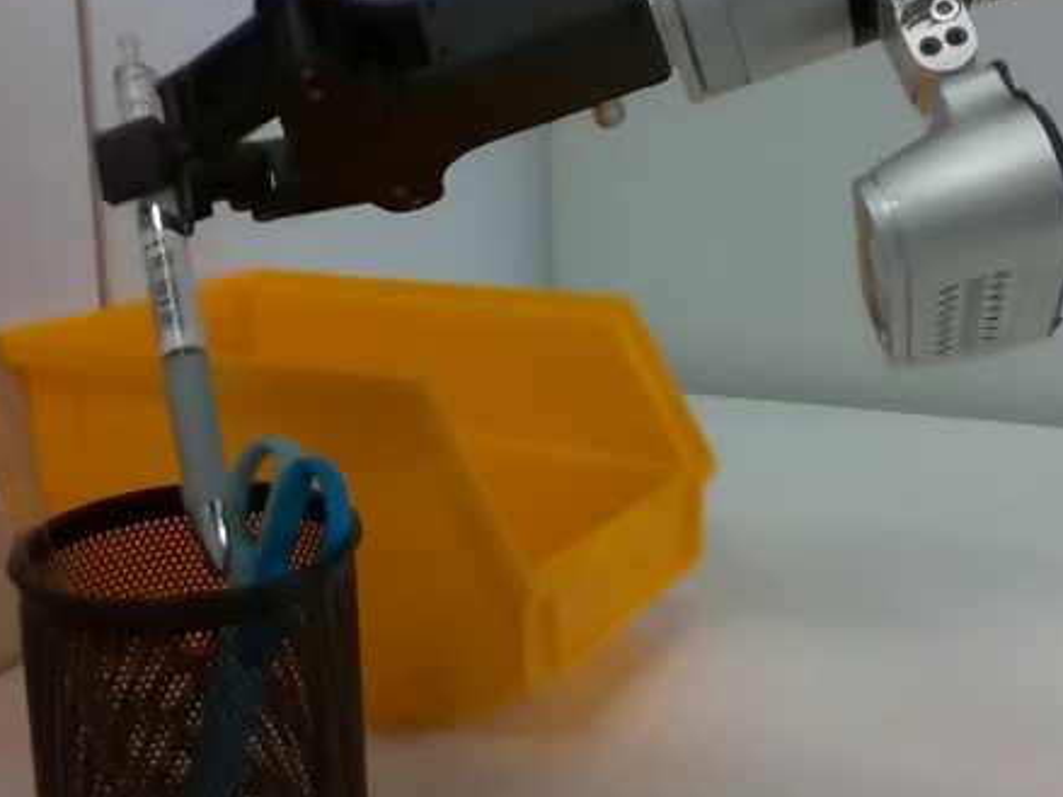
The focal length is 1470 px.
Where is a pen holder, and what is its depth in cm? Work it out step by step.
Location: (175, 679)
Endpoints: (28, 679), (359, 670)
Span in pixels = √((359 - 28)² + (679 - 670)²) = 331 px
Real span ≈ 7.5 cm
Depth = focal length × real span / span in pixels = 1470 × 7.5 / 331 = 33.3 cm
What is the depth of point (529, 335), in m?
0.568
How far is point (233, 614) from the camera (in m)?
0.328
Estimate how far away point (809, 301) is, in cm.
87.7
